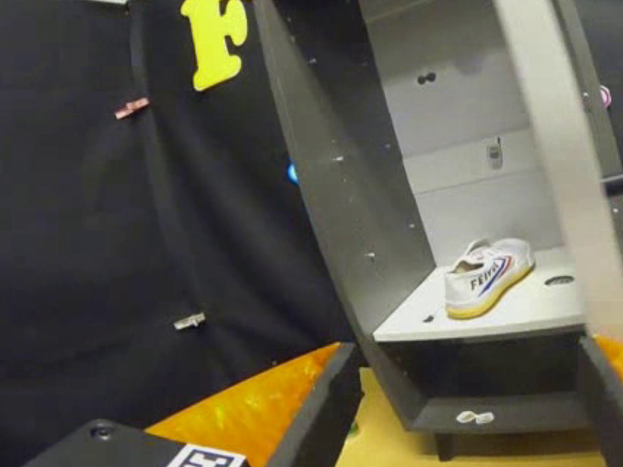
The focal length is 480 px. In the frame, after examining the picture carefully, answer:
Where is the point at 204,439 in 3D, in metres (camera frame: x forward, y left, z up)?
(0.108, 0.030, -0.059)

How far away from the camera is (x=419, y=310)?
686 millimetres

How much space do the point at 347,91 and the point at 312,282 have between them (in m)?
0.602

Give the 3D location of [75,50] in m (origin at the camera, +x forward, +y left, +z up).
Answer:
(1.195, 0.731, 0.531)

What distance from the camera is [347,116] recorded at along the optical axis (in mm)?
717

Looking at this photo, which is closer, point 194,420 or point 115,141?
point 194,420

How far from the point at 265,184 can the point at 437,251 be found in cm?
49.6

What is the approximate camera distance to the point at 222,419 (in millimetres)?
119

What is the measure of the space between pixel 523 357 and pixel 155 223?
101.4 cm

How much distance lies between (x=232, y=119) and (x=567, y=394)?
101.0 centimetres

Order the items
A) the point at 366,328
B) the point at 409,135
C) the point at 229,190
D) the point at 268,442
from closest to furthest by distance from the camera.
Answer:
the point at 268,442, the point at 366,328, the point at 409,135, the point at 229,190

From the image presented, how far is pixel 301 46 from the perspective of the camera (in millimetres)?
650

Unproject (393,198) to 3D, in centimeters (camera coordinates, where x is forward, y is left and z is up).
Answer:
(77.9, -13.3, 6.4)

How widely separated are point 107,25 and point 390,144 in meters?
1.074

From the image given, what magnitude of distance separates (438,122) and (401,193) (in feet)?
0.512

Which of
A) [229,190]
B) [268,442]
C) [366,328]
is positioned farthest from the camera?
[229,190]

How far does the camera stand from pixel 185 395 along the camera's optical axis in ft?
4.111

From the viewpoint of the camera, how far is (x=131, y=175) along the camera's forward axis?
1.294m

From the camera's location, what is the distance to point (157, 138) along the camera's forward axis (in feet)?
4.299

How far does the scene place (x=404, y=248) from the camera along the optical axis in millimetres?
774

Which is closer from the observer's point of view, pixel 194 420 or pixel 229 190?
pixel 194 420

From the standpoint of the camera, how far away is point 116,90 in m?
1.294

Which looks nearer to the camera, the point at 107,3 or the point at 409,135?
the point at 409,135
